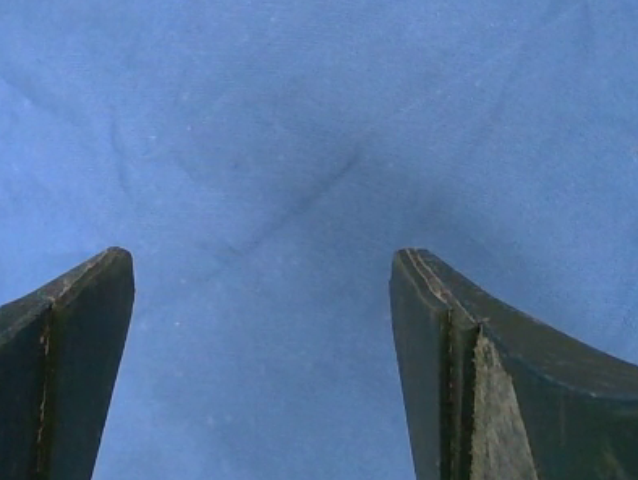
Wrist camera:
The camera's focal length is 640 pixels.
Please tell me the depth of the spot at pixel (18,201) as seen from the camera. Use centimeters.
25.5 cm
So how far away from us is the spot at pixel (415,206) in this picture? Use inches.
9.2 in
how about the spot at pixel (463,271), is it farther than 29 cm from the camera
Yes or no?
No
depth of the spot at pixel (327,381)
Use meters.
0.242 m
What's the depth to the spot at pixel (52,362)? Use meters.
0.097 m
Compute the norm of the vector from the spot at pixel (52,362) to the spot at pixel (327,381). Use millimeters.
156 mm
